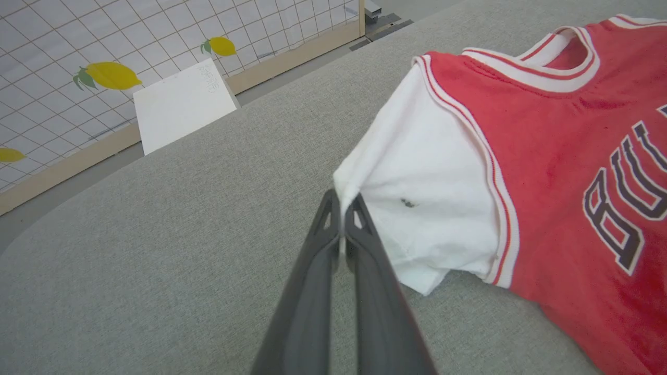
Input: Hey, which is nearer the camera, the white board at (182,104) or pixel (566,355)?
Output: Pixel (566,355)
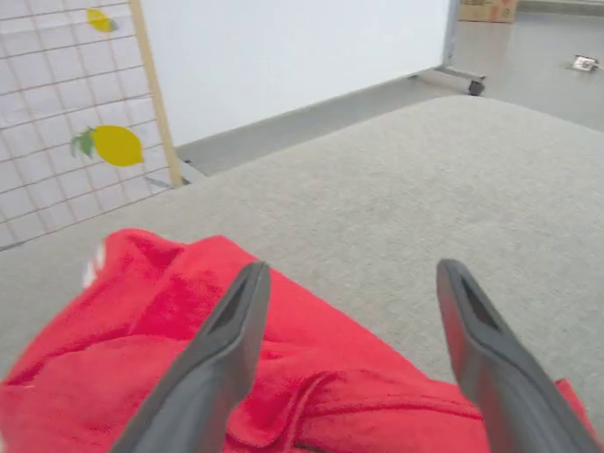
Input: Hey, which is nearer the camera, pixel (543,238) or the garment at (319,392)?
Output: The garment at (319,392)
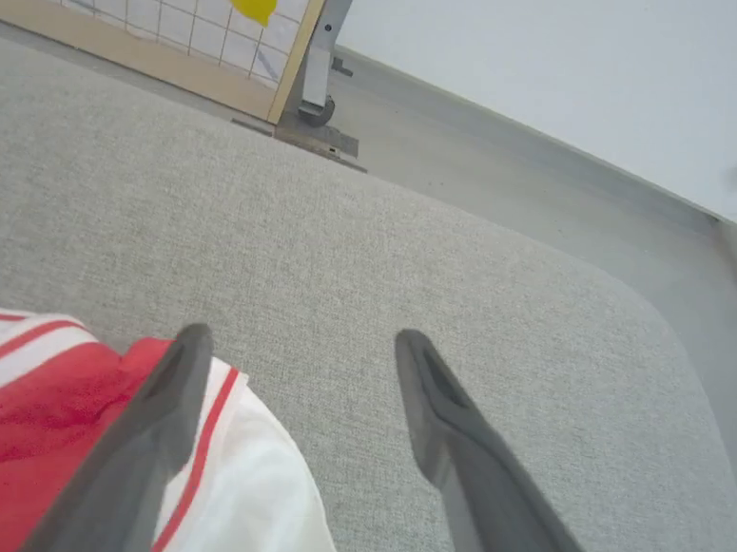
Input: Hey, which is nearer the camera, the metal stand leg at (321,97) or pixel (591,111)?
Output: The metal stand leg at (321,97)
